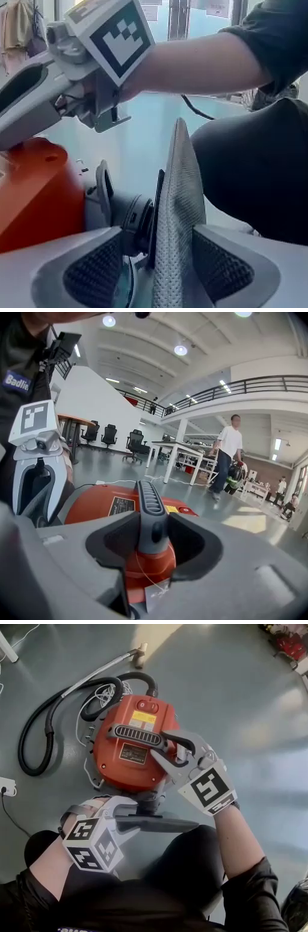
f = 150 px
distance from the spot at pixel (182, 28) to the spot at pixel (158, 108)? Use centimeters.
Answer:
116.8
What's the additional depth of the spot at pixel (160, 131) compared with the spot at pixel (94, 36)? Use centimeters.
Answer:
105.4
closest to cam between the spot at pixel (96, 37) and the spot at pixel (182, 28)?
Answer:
spot at pixel (96, 37)
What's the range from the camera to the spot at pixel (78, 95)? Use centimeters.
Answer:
13.1
